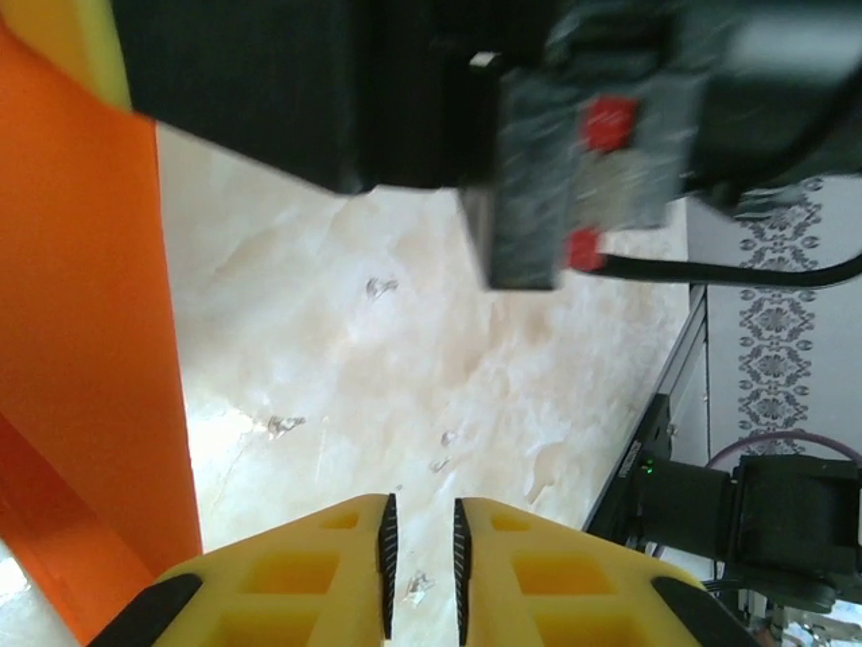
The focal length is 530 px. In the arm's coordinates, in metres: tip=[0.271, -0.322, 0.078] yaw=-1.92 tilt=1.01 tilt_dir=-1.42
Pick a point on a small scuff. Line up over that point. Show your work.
Small scuff: pixel (420, 582)
Spot straight below the gripper: (223, 460)
Error right in the picture ≈ 0.083 m
Error up in the picture ≈ -0.067 m
Picture right, in the arm's axes = (cos(yaw), sin(yaw)) = (cos(-1.92), sin(-1.92)) = (-0.342, -0.940)
Picture up, in the arm's axes = (-sin(yaw), cos(yaw)) = (0.940, -0.342)
Move = error right × picture right + error up × picture up = 0.083 × (-0.342, -0.940) + (-0.067) × (0.940, -0.342) = (-0.091, -0.055) m
Goal = tip + move = (0.271, -0.322) + (-0.091, -0.055) = (0.180, -0.377) m
Length of the move = √((-0.091)² + (-0.055)²) = 0.106 m
Lined up to begin with (within 0.02 m)? 0.106 ≥ 0.02, so no
